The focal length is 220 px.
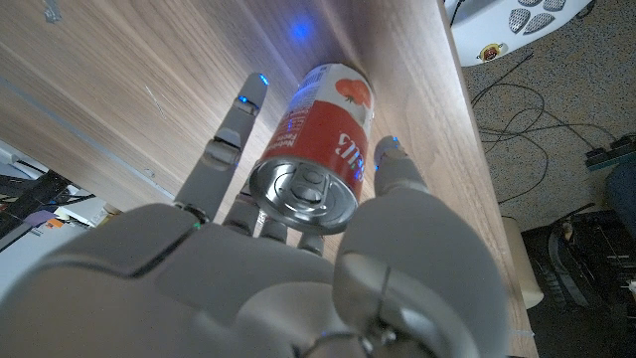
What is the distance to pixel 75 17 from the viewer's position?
0.653ft

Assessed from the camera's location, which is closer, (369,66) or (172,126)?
(369,66)

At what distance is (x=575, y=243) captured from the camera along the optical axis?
48.95 inches

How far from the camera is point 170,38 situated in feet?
0.621

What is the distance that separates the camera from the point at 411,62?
15.5 cm

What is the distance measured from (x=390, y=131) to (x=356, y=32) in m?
0.081

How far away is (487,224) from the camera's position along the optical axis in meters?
0.251

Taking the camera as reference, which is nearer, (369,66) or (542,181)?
(369,66)

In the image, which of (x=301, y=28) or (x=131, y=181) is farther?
(x=131, y=181)

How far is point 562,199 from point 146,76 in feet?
5.941

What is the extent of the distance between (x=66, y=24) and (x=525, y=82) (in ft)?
4.157

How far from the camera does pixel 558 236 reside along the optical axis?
1.296m

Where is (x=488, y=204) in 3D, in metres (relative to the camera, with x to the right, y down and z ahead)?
(0.183, 0.019, 0.230)

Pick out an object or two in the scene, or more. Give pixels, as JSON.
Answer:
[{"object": "soup can", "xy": [316, 149]}]

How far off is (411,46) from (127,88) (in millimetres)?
291

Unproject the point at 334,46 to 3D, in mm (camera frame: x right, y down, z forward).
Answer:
(15, -93, 160)

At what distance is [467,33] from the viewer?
53.3 centimetres

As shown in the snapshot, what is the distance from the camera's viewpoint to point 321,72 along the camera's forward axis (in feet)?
0.499
